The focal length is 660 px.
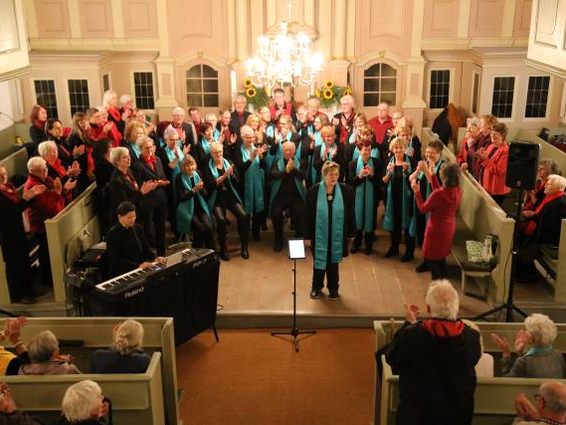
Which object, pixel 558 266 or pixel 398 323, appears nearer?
pixel 398 323

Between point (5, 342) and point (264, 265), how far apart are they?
3.29 metres

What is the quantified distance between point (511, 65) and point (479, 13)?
45.5 inches

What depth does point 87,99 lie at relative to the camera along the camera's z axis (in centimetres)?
1206

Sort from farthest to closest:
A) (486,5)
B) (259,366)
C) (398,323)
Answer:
(486,5), (259,366), (398,323)

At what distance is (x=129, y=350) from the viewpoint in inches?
171

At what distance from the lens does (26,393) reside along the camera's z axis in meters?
4.16

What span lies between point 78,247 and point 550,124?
29.3 ft

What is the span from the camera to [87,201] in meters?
7.33

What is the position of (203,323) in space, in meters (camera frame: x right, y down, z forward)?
(-0.75, 1.05, 6.26)

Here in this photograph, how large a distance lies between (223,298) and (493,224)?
2928 millimetres

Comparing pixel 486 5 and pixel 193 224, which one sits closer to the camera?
pixel 193 224

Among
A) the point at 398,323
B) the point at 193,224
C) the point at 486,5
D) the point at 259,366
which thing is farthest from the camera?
the point at 486,5

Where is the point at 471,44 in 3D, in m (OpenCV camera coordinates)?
(3.46, -3.08, 12.15)

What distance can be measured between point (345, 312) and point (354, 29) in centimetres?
700

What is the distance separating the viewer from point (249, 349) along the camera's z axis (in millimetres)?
6261

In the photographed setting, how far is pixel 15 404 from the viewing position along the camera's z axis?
13.3ft

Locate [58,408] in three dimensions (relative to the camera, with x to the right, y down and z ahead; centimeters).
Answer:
(-142, 124, 418)

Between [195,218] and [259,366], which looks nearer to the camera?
[259,366]

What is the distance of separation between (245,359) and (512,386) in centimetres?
268

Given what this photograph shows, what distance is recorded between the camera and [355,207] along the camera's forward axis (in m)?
7.97

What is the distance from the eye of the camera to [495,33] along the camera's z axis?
12079 mm

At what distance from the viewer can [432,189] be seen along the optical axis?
7.37 m
